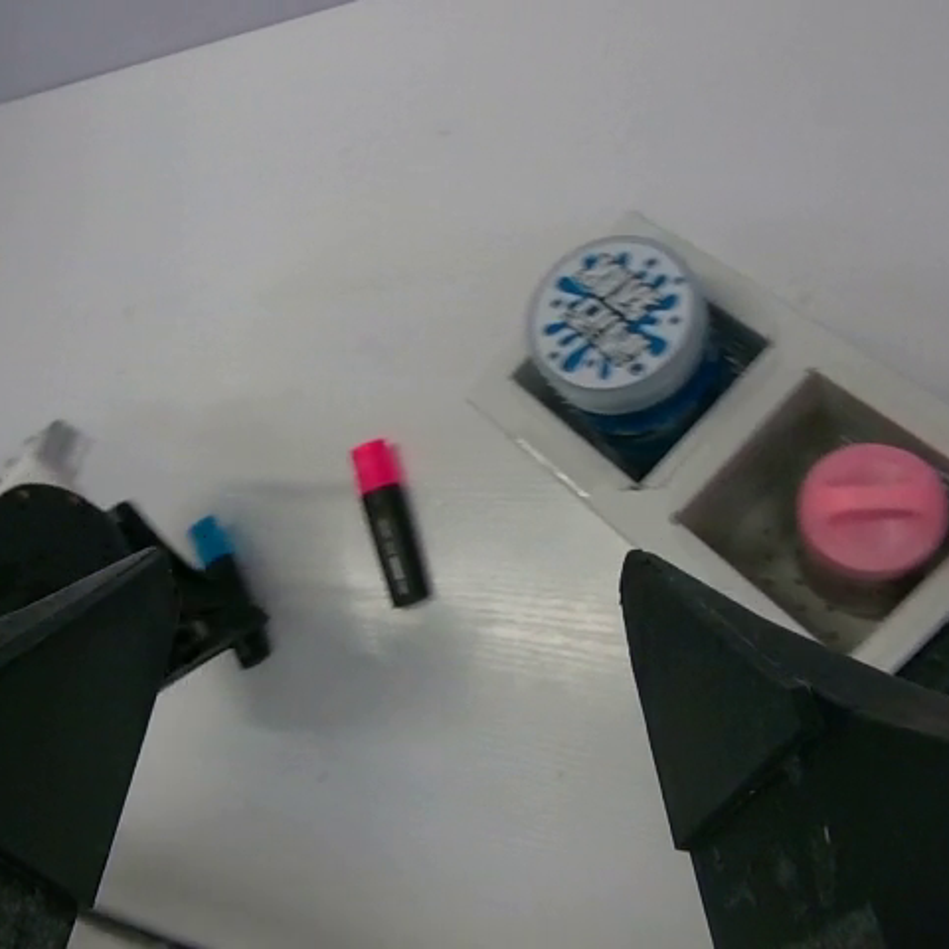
<question>Quick one: lateral offset from the jaws to the blue-capped bottle?</question>
<answer>7.4 cm to the right.</answer>
<question>Question for the scene: gripper goes 9 cm ahead in its facing direction — is the blue-capped bottle still beyond it?</question>
<answer>Yes.</answer>
